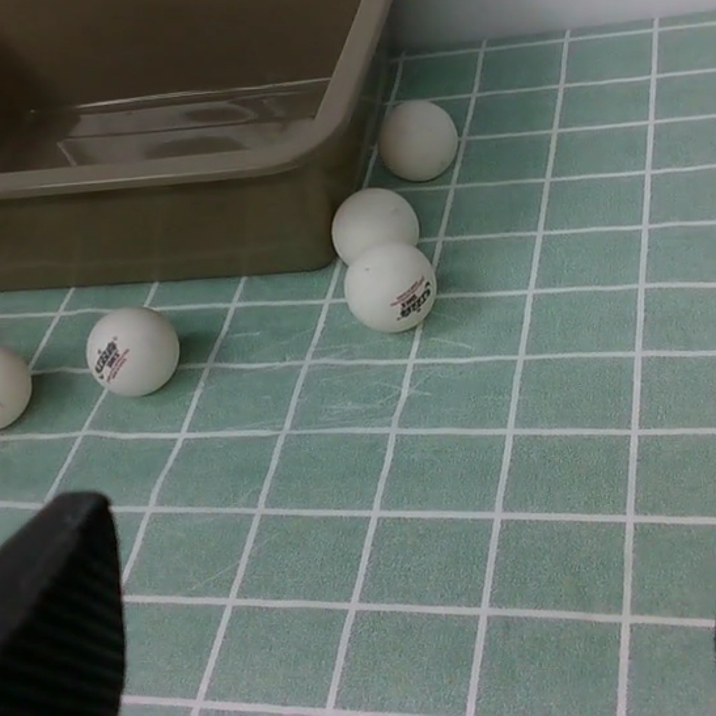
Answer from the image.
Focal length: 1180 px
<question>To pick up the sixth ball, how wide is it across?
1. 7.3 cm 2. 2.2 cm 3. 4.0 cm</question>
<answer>3. 4.0 cm</answer>
